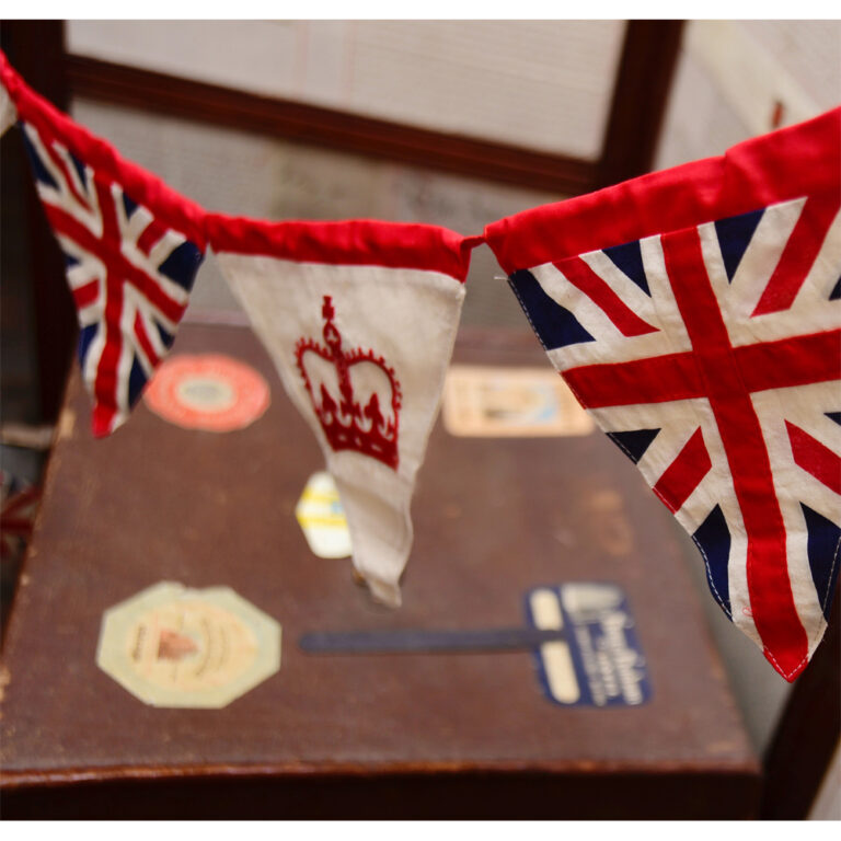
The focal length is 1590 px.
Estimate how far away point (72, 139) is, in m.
0.828
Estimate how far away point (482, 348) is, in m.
1.155
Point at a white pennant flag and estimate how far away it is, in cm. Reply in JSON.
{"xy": [358, 353], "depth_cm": 76.5}
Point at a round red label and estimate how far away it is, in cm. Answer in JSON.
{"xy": [207, 392], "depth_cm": 107.6}
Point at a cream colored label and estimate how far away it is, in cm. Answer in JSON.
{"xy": [188, 645], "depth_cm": 90.0}
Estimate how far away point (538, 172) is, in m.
1.132
